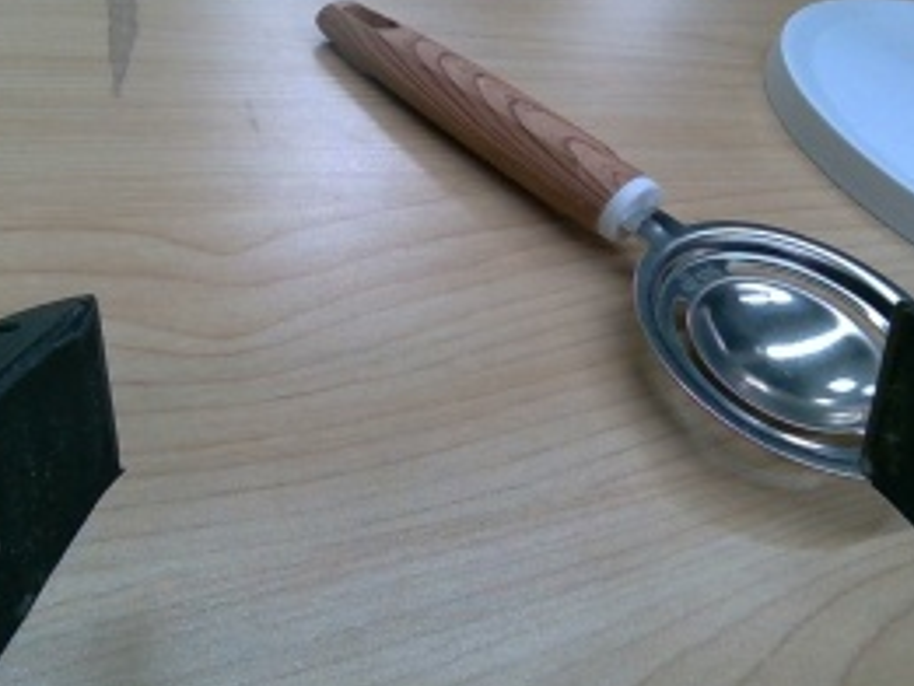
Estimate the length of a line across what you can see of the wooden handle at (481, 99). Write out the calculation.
Physical size: about 1.8 cm
Endpoints: (456, 136), (496, 78)
Size in pixels = sqrt((496 - 456)^2 + (136 - 78)^2) = 70 px
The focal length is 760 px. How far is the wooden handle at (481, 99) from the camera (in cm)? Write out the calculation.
Depth = focal length * physical size / size in pixels = 760 * 1.8 / 70 = 19.5 cm
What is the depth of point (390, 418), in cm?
14.4
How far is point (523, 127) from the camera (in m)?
0.19
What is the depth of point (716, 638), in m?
0.12
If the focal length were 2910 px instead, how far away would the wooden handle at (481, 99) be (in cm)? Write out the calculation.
Depth = focal length * physical size / size in pixels = 2910 * 1.8 / 70 = 74.8 cm
